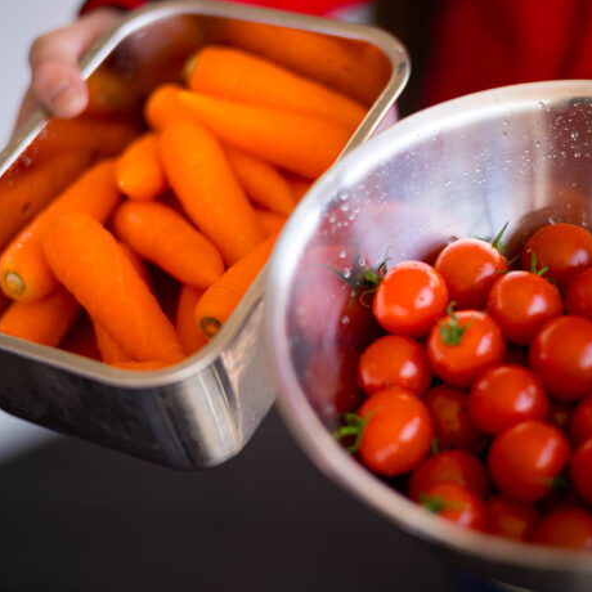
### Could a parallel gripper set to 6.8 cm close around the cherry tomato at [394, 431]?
Yes

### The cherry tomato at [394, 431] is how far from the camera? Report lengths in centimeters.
Around 42 cm

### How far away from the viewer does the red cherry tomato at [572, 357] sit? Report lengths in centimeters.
Around 43 cm

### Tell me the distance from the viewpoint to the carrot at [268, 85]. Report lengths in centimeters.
Around 59 cm

